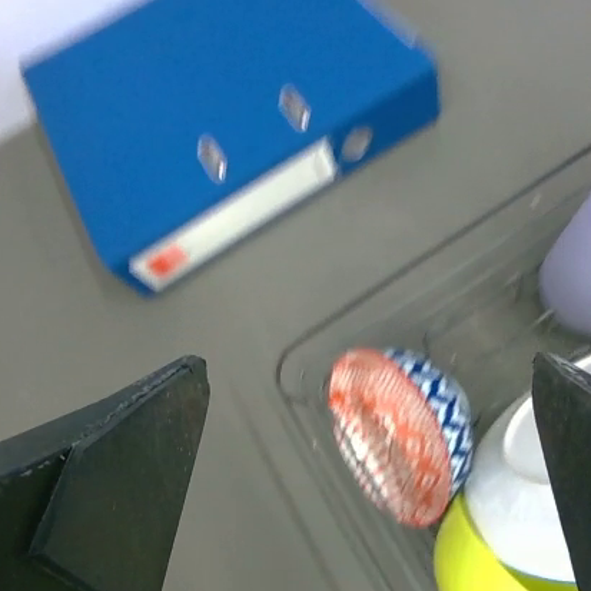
To line up with the lime bowl near (514, 583), the gripper must shift right.
The patterned bowl near (394, 431) is positioned to the gripper's right.
The axial distance from the jaws to the patterned bowl near (394, 431) is 74 mm.
